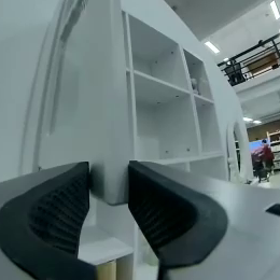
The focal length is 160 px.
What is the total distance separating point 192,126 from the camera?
83.6 cm

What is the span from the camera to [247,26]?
454.4 centimetres

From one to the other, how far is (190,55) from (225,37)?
6.01 meters

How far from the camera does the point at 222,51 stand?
5.52 meters

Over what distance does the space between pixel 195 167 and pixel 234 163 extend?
86.1 centimetres

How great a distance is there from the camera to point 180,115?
0.88m

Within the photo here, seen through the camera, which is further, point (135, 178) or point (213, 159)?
point (213, 159)

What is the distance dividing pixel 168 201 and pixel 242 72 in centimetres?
559.7

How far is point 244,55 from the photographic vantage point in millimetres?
4230

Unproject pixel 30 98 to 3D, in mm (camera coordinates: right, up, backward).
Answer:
(-419, 138, -523)

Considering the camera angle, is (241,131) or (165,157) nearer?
(165,157)

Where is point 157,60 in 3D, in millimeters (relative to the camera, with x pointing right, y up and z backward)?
(132, 501, -976)

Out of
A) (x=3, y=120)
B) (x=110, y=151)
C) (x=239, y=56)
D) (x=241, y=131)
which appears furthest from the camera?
(x=239, y=56)

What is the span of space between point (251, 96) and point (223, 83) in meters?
2.71

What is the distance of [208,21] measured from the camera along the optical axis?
4.48 m

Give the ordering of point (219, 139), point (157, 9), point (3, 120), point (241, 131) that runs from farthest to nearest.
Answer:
point (241, 131)
point (157, 9)
point (219, 139)
point (3, 120)

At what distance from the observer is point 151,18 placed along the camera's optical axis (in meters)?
1.19

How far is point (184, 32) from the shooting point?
1.62 metres

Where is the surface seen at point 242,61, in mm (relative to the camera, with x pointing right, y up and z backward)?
(3167, 2057, -4209)

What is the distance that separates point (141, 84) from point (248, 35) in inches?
262.78

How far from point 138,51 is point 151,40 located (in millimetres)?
115

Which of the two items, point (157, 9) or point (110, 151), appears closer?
point (110, 151)

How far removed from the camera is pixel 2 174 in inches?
18.02
